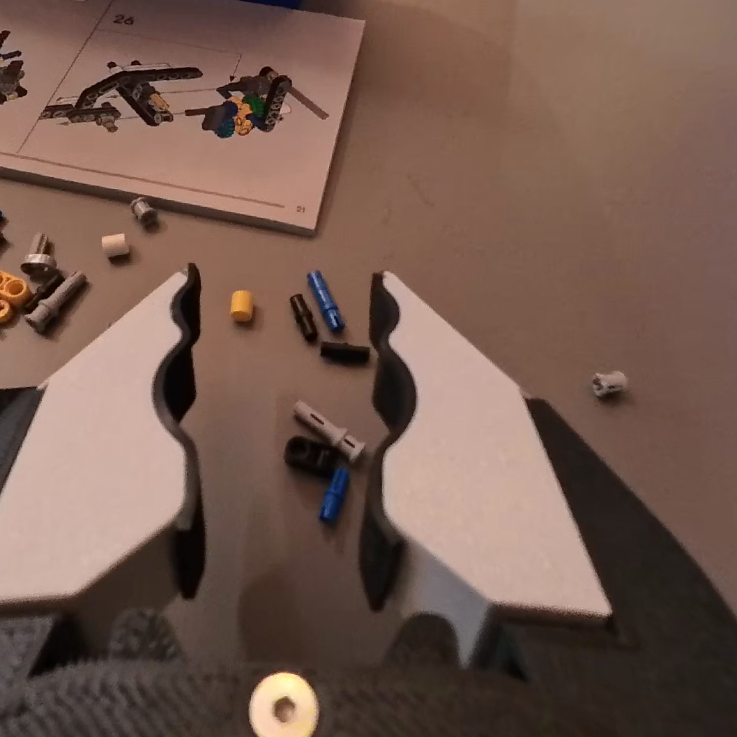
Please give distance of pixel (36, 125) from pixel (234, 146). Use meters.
0.080 meters
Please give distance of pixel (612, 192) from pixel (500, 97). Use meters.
0.064 meters
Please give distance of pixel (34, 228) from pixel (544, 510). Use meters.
0.193 meters
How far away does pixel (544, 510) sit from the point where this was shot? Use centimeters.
7.9 centimeters
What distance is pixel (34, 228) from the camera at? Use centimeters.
18.5 centimeters
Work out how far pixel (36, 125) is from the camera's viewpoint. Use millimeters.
199 millimeters
